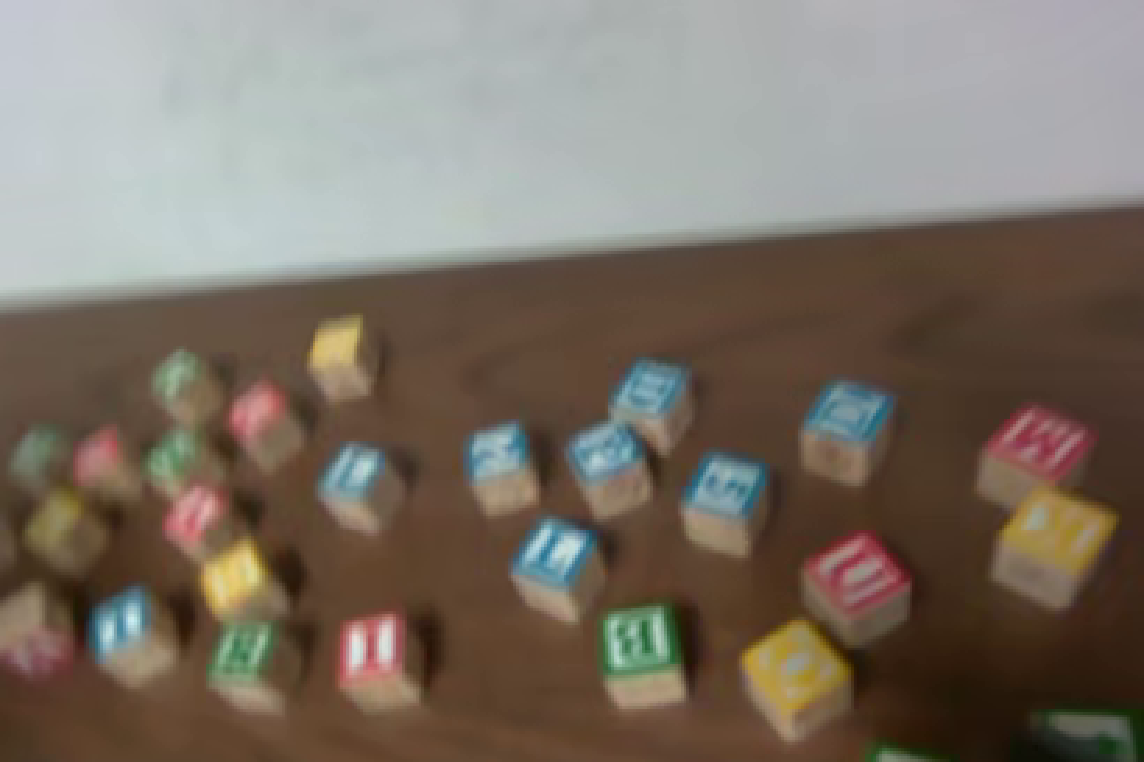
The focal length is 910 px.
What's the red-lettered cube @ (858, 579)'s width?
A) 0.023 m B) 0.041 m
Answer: B) 0.041 m
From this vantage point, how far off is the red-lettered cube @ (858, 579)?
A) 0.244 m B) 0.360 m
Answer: B) 0.360 m
